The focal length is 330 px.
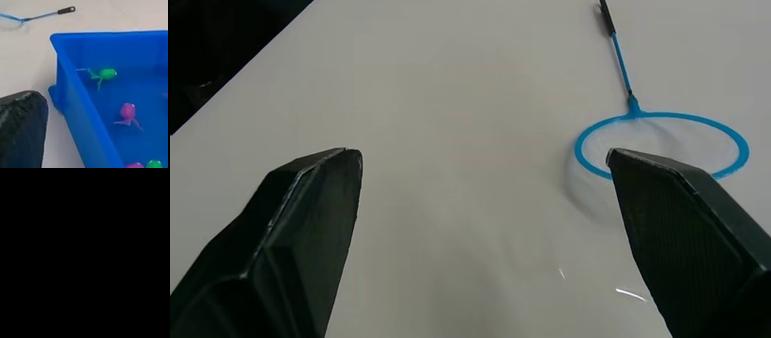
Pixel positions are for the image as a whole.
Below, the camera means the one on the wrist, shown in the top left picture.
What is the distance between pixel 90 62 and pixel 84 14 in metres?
0.22

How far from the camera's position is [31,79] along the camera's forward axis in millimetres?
413

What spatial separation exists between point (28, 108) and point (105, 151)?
0.17 metres

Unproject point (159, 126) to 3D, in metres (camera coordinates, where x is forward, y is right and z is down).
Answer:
(0.359, 0.084, 0.047)

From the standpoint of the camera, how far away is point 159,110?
0.38m

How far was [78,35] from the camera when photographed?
1.259ft

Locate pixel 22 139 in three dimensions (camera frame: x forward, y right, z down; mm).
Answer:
(79, -14, 13)

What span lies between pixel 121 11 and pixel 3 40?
24.6cm

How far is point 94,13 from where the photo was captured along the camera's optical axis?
0.61 meters

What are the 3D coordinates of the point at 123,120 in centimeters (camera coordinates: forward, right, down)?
(36.1, 4.4, 4.0)

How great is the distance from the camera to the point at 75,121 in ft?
1.05

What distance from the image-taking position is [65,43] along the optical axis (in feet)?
1.24

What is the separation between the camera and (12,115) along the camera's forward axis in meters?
0.08

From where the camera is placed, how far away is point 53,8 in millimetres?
612

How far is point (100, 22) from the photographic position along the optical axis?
0.57 meters
